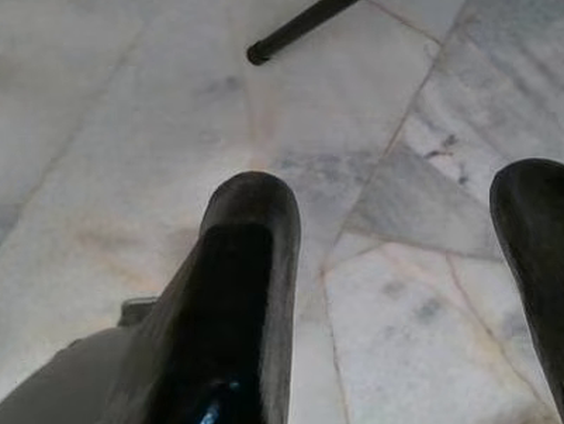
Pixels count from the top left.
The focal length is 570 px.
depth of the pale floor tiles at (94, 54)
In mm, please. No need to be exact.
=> 654 mm.
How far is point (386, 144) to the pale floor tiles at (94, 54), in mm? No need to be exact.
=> 351 mm.
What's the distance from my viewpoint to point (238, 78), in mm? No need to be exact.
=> 659 mm.
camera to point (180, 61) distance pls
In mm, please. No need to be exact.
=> 657 mm.
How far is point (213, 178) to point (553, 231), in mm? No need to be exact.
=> 594 mm.
